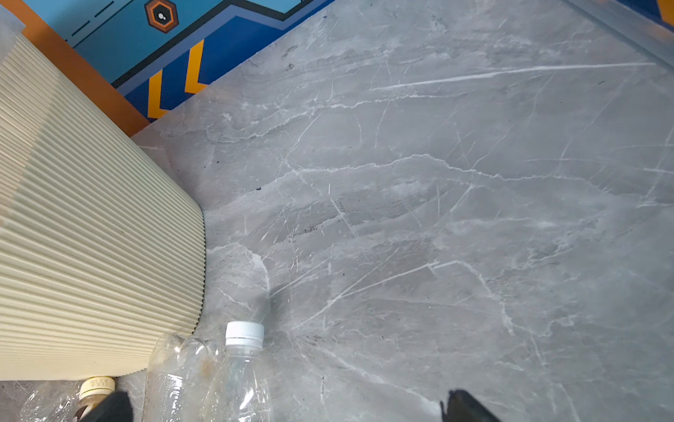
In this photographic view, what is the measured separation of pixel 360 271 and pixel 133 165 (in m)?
0.231

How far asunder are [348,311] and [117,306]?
0.191m

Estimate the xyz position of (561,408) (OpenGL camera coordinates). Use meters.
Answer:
(0.137, -0.116, -0.218)

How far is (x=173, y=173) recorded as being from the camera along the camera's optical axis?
1.450 ft

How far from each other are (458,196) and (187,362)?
0.274m

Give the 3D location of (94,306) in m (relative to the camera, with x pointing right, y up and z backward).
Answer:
(-0.180, -0.066, -0.209)

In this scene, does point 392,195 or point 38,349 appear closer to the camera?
point 38,349

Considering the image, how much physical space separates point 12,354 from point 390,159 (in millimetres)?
348

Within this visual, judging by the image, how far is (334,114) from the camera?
0.392m

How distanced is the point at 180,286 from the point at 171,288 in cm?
1.2

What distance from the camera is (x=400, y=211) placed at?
0.310 metres

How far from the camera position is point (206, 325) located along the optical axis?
315 millimetres

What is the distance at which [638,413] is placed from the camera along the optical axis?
8.25 inches

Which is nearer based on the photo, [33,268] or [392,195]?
[33,268]

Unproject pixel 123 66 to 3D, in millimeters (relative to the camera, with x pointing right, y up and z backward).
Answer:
(-334, 212, -461)

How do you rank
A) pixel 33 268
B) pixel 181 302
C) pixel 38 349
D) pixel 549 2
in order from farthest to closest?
pixel 549 2, pixel 181 302, pixel 38 349, pixel 33 268

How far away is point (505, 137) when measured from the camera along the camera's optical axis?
1.028ft

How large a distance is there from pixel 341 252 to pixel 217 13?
1.290 ft

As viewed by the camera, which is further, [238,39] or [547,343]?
[238,39]

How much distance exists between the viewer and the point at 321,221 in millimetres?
330

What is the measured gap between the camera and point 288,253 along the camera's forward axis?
1.063ft

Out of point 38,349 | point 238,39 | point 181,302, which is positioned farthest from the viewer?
point 238,39

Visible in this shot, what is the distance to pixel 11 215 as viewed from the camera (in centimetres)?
15.8
